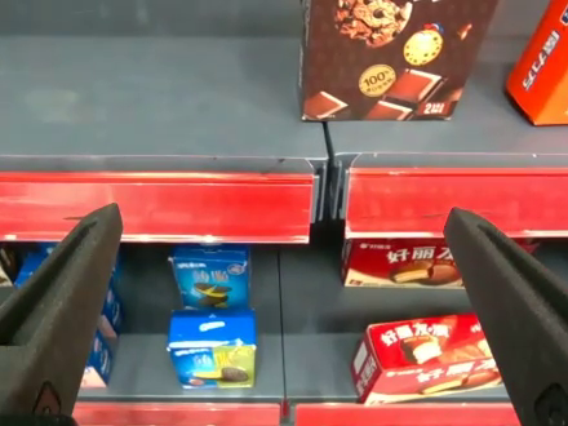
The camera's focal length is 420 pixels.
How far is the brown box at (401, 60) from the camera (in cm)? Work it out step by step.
Physical span ≈ 9.1 cm
Edges: (301, 60), (474, 60)
Span in pixels = 474 - 301 = 173 px
Depth = focal length * physical span / span in pixels = 420 * 9.1 / 173 = 22.1 cm
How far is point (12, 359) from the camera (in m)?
0.072
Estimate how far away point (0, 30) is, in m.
0.326
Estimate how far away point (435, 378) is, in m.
0.511
